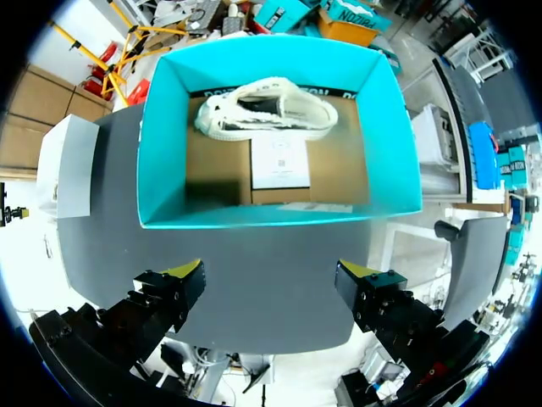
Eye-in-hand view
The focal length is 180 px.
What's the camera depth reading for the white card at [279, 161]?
349 mm
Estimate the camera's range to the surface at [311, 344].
358 mm
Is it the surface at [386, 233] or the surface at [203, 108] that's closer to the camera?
The surface at [203, 108]
